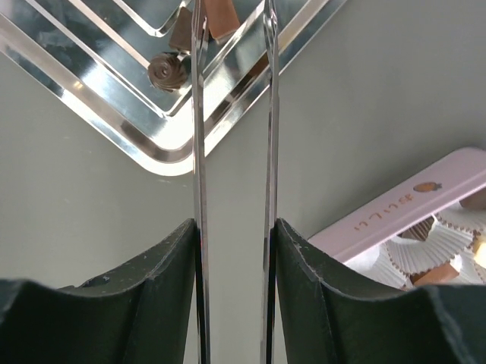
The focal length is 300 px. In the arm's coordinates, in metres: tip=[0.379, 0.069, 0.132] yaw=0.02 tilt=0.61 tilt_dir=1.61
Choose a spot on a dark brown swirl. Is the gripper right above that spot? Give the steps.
Dark brown swirl: at (168, 75)
Where the gripper would land: (239, 172)
Error right in the picture: about -0.052 m
Error up in the picture: about 0.078 m
Picture right, in the arm's axes = (cos(yaw), sin(yaw)) = (cos(0.02), sin(0.02)) = (1.000, 0.020)
Picture up, in the arm's axes = (-sin(yaw), cos(yaw)) = (-0.020, 1.000)
Move = error right * picture right + error up * picture up = -0.052 * (1.000, 0.020) + 0.078 * (-0.020, 1.000) = (-0.054, 0.077) m
Goal = tip + move = (0.379, 0.069) + (-0.054, 0.077) = (0.325, 0.146) m
Length of the move = sqrt((-0.054)^2 + 0.077^2) = 0.094 m
Lined up (within 0.02 m)? 0.094 >= 0.02, so no
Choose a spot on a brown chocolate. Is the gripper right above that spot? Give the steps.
Brown chocolate: at (179, 42)
Where the gripper would land: (239, 172)
Error right in the picture: about -0.041 m
Error up in the picture: about 0.100 m
Picture right, in the arm's axes = (cos(yaw), sin(yaw)) = (cos(0.02), sin(0.02)) = (1.000, 0.020)
Picture up, in the arm's axes = (-sin(yaw), cos(yaw)) = (-0.020, 1.000)
Move = error right * picture right + error up * picture up = -0.041 * (1.000, 0.020) + 0.100 * (-0.020, 1.000) = (-0.043, 0.099) m
Goal = tip + move = (0.379, 0.069) + (-0.043, 0.099) = (0.336, 0.168) m
Length of the move = sqrt((-0.043)^2 + 0.099^2) = 0.108 m
Lined up (within 0.02 m)? 0.108 >= 0.02, so no
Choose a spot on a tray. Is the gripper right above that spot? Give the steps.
Tray: at (88, 49)
Where the gripper would land: (239, 172)
Error right in the picture: about -0.118 m
Error up in the picture: about 0.098 m
Picture right, in the arm's axes = (cos(yaw), sin(yaw)) = (cos(0.02), sin(0.02)) = (1.000, 0.020)
Picture up, in the arm's axes = (-sin(yaw), cos(yaw)) = (-0.020, 1.000)
Move = error right * picture right + error up * picture up = -0.118 * (1.000, 0.020) + 0.098 * (-0.020, 1.000) = (-0.120, 0.096) m
Goal = tip + move = (0.379, 0.069) + (-0.120, 0.096) = (0.259, 0.165) m
Length of the move = sqrt((-0.120)^2 + 0.096^2) = 0.154 m
Lined up (within 0.02 m)? 0.154 >= 0.02, so no
